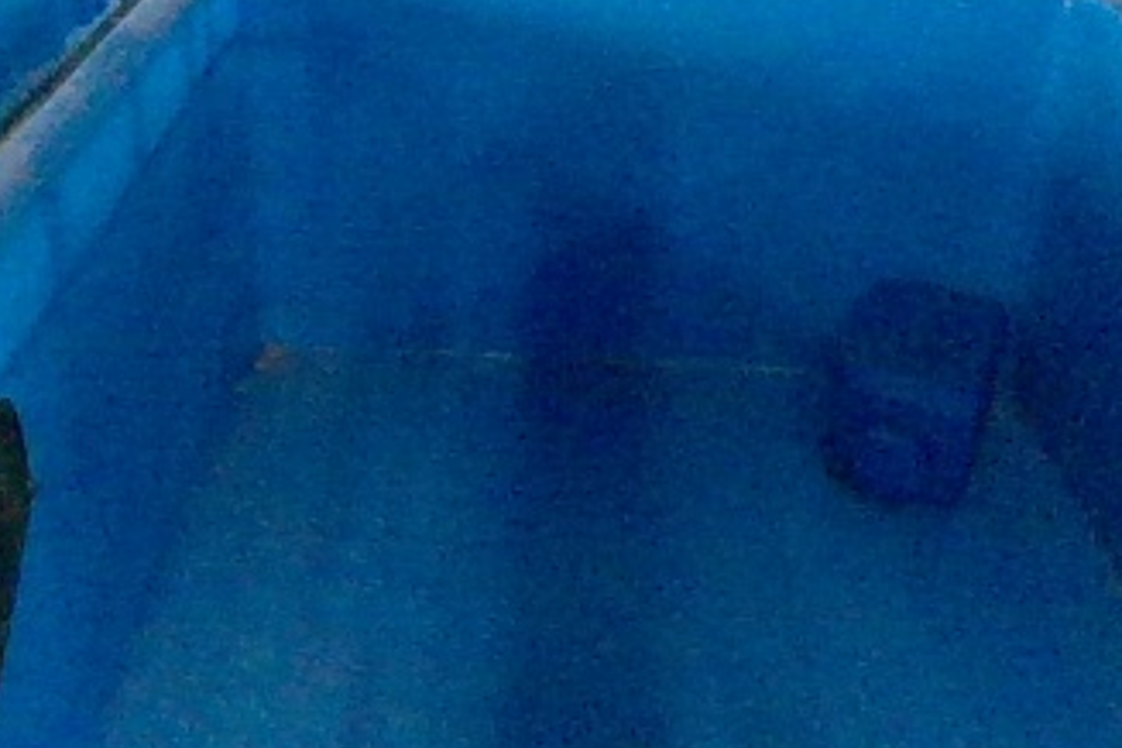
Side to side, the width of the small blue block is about 4.8 cm.
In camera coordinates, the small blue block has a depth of 46.8 cm.
